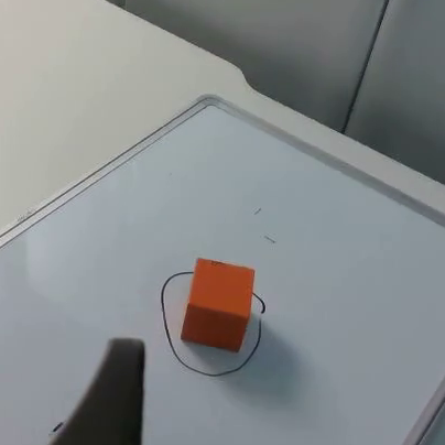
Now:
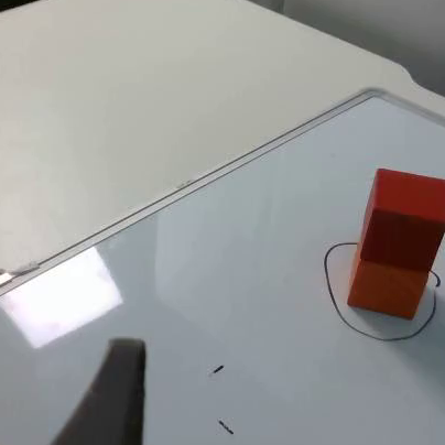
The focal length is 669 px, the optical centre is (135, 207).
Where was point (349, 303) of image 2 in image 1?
[182, 338]
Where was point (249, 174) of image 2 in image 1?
[90, 200]
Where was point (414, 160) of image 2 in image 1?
[245, 175]
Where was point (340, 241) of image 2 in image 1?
[177, 271]
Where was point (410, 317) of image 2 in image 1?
[236, 350]
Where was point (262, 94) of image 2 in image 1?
[103, 104]
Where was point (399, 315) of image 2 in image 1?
[226, 348]
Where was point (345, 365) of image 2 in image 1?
[178, 406]
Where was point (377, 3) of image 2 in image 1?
[212, 2]
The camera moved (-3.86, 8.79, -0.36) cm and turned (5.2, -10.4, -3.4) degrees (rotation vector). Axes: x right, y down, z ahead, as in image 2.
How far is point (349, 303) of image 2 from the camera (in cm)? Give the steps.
Match in image 1: (182, 338)
Lens distortion: small
Without the rotation = (182, 338) rotated by (-5.2, 10.4, 3.4) degrees = (299, 414)
Shift in y = 414 - 303 = 111 px
Pixels from centre = 414 - 207 = 207 px
Depth = (focal length * move down - pixels from centre * move ahead) / shift = (669 * 8.79 - 207 * (-0.36)) / 111 = (5880.51 - (-74.52)) / 111 = 5955.03 / 111 = 53.6 cm
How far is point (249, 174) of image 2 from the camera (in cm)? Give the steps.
Match in image 1: (90, 200)
Lens distortion: small
Without the rotation = (90, 200) rotated by (-5.2, 10.4, 3.4) degrees = (211, 262)
Shift in y = 262 - 174 = 88 px
Pixels from centre = 262 - 207 = 55 px
Depth = (focal length * move down - pixels from centre * move ahead) / shift = (669 * 8.79 - 55 * (-0.36)) / 88 = (5880.51 - (-19.8)) / 88 = 5900.31 / 88 = 67.0 cm
